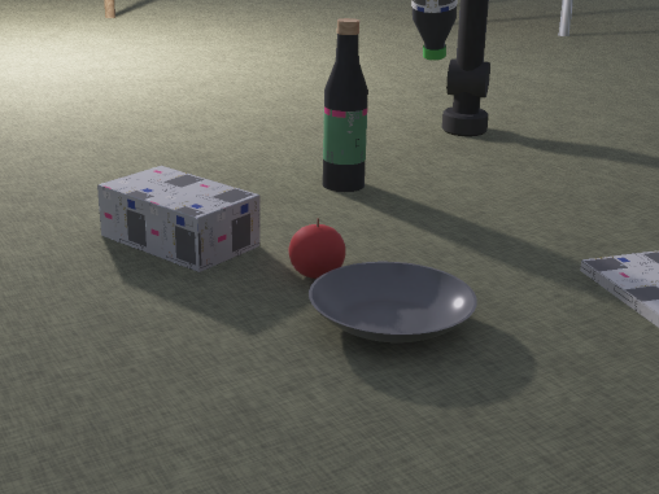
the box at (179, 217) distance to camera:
1.03 m
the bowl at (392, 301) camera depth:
0.97 m
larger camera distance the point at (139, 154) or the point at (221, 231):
The point at (139, 154)
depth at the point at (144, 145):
1.48 m
